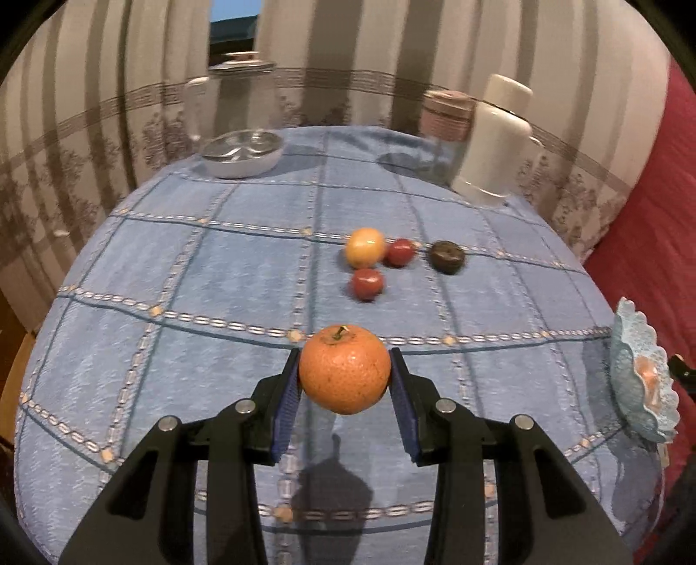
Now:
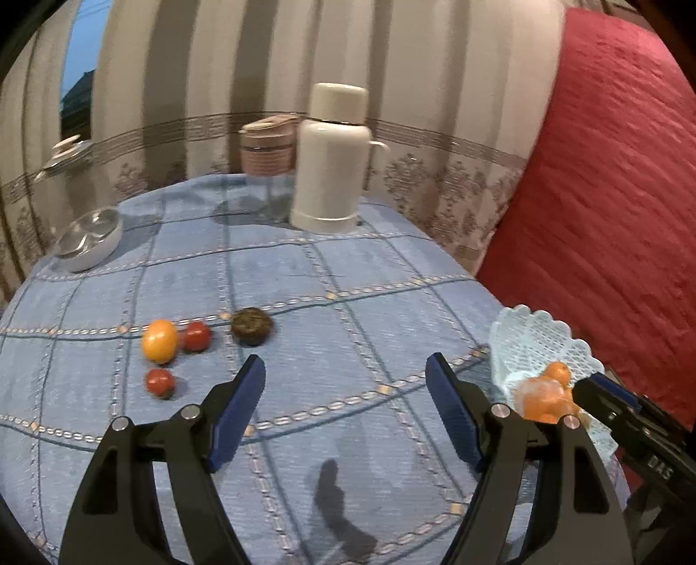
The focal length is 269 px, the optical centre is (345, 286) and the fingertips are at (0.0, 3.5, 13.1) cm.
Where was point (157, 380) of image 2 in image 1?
[376, 280]
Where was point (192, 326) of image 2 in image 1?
[398, 241]
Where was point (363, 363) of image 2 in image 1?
[529, 310]
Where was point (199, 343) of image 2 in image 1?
[405, 258]
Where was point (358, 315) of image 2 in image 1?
[521, 274]
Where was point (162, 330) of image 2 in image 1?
[372, 238]
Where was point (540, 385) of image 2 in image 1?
[644, 362]
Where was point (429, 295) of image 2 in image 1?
[565, 277]
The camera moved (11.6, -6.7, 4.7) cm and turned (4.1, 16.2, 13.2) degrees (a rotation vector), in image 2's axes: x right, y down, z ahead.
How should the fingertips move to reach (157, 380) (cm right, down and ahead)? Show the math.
In image 1: (376, 280)
Lens distortion: too large to triangulate
Estimated depth ~ 17.3 cm
Right of the camera ~ -15.7 cm
Down from the camera ~ 7.9 cm
From the fingertips = (right, down, depth) - fingertips = (-15.7, 7.9, 17.3) - (0.0, 3.5, 13.1) = (-15.7, 4.4, 4.2) cm
Between the fingers? no
